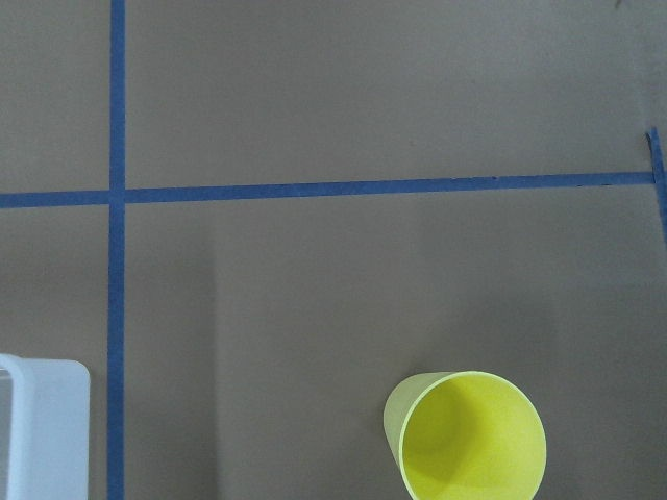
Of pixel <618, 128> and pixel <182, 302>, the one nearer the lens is pixel <182, 302>.
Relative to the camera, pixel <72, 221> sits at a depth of 316 millimetres.
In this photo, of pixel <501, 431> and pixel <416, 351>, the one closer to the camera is pixel <501, 431>.
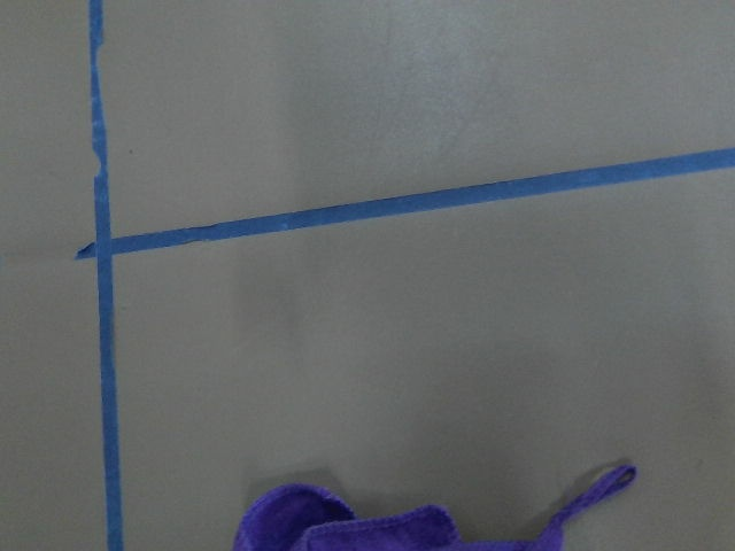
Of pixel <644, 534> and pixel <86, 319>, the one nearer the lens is pixel <644, 534>.
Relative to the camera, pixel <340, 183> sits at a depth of 303 millimetres.
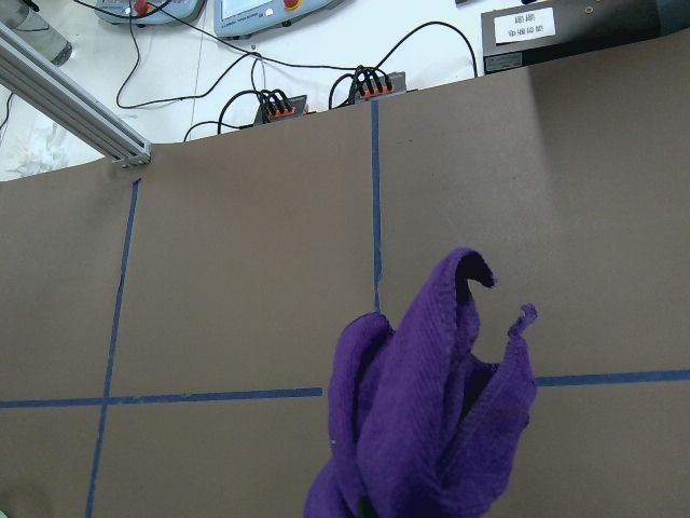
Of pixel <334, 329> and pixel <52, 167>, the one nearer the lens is pixel <334, 329>.
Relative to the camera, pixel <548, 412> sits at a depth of 513 millimetres.
